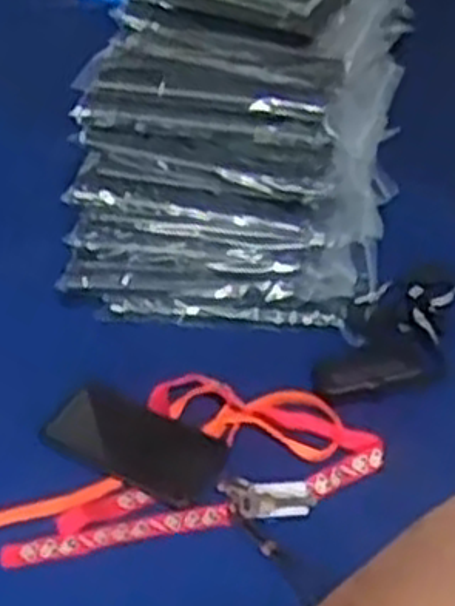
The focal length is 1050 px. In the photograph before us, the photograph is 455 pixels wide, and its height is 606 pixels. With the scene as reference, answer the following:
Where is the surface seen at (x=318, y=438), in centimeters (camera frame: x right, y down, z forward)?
(8.8, 13.0, 101.3)

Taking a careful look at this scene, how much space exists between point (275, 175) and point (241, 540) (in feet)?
1.226

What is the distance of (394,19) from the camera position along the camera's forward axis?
4.802ft

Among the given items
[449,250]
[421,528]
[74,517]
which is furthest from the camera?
[449,250]

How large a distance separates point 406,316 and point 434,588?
0.782m

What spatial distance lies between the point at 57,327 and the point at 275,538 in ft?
1.308

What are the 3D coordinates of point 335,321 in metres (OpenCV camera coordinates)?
(0.116, 0.019, 1.124)

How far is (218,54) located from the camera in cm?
114.1

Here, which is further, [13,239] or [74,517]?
[13,239]

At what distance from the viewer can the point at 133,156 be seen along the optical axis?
109.6 cm

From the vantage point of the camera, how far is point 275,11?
4.147 ft

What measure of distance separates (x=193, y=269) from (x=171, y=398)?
0.150 meters

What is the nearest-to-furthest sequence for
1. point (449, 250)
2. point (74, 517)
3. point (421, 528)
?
point (421, 528) → point (74, 517) → point (449, 250)

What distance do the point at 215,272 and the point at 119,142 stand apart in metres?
0.168

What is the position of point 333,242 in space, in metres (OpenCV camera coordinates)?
(0.111, -0.063, 1.087)

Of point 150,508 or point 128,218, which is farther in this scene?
point 128,218

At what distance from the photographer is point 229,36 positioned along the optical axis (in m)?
1.209

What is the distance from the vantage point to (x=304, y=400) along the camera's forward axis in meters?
1.039

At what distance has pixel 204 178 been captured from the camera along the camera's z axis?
109.1cm

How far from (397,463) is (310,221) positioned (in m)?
0.260

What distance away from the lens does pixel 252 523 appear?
938 mm

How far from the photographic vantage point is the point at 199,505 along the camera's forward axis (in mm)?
963

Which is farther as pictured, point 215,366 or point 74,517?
point 215,366
